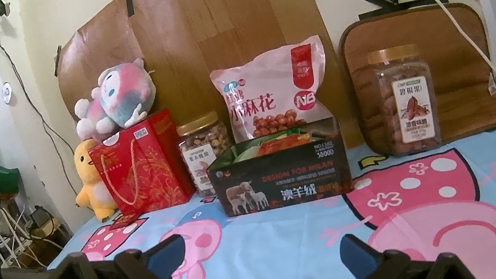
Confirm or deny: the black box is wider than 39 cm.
no

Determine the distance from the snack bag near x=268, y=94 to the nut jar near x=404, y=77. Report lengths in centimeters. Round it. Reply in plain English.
The straight-line distance between the snack bag near x=268, y=94 and the nut jar near x=404, y=77 is 24 cm.

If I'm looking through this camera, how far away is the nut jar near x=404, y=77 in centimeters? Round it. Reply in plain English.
The image puts the nut jar near x=404, y=77 at a depth of 31 cm.

